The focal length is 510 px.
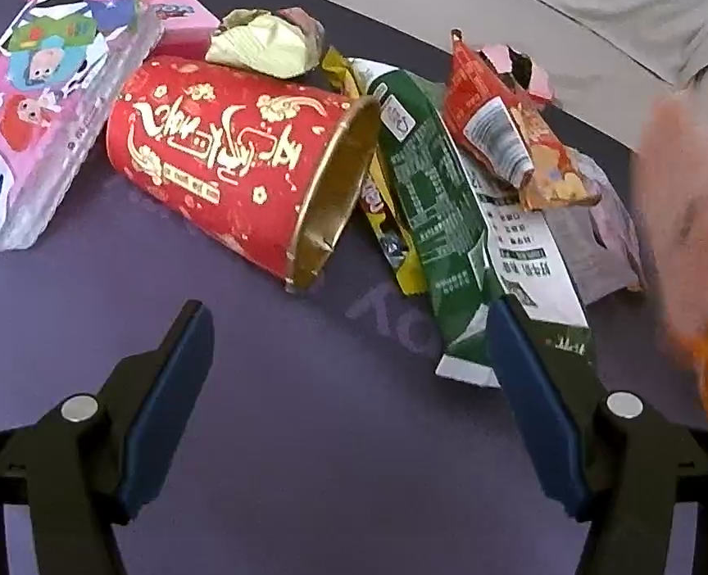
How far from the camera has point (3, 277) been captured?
0.14 meters

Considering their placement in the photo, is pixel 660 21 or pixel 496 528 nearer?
pixel 496 528

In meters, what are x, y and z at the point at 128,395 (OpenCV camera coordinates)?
(-0.038, 0.020, 0.078)

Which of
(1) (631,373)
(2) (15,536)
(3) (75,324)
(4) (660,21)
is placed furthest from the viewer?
(4) (660,21)

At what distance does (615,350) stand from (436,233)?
11.8cm

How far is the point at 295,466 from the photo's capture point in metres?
0.15

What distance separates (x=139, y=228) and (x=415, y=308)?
0.369ft

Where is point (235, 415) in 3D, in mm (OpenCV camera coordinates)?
(-36, 41, 150)

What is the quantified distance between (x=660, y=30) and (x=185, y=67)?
0.93m

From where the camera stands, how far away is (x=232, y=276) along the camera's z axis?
0.593ft

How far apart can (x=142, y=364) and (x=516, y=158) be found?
15.0cm

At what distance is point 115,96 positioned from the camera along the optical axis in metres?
0.16

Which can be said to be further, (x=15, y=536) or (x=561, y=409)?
(x=15, y=536)

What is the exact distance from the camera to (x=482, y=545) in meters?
0.15

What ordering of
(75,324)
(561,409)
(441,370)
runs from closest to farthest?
(561,409)
(75,324)
(441,370)

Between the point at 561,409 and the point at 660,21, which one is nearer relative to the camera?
the point at 561,409

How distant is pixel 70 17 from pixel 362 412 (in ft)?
0.62

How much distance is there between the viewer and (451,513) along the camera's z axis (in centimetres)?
15.3

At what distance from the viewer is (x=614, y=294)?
25.5 cm

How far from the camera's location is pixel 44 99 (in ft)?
0.50

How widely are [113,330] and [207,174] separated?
6.0 centimetres

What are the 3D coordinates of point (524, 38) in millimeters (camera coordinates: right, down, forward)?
(220, -306, 552)

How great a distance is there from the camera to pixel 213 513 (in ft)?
0.42
